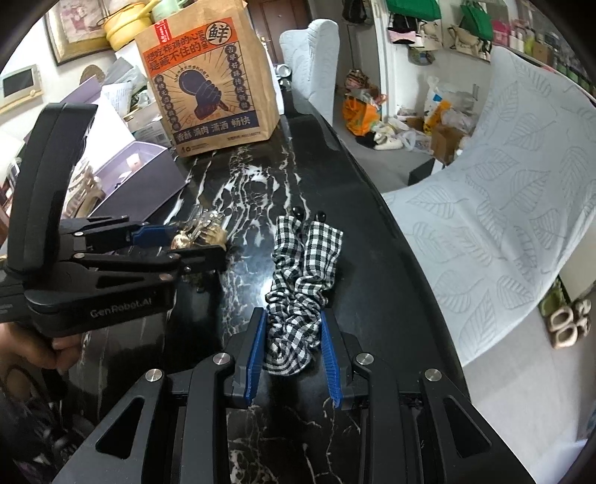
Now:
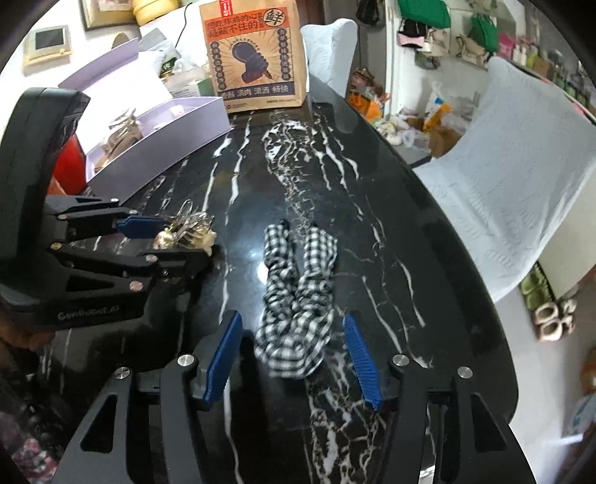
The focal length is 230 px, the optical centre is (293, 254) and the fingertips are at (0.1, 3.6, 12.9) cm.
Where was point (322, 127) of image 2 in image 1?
[287, 175]
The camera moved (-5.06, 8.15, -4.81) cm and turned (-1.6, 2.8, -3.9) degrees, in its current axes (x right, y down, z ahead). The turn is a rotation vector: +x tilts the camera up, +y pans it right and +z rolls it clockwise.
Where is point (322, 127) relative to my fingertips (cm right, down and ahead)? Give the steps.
In image 1: (287, 175)
Lens distortion: too large to triangulate
Depth by eye ≈ 27.4 cm
Right of the camera ≈ 3.9 cm
Down from the camera ≈ -17.0 cm
From the fingertips = (right, down, depth) - fingertips = (3.9, -17.0, 27.4) - (0.1, 3.6, 12.9) = (3.8, -20.6, 14.5) cm
Would the fingertips close on that exact spot? no
